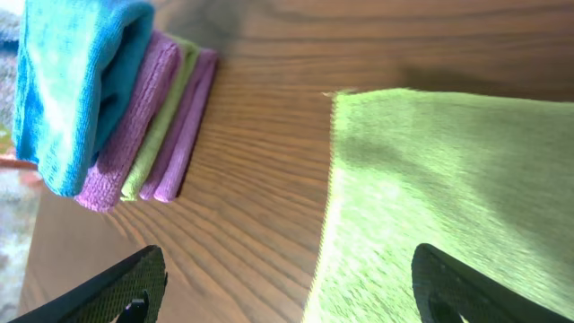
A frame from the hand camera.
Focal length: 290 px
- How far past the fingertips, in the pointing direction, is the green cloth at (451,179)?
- about 0.044 meters
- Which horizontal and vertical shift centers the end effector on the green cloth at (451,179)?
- right by 0.076 meters and up by 0.008 meters
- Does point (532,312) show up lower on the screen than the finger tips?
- yes
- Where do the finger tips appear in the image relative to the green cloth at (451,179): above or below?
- below
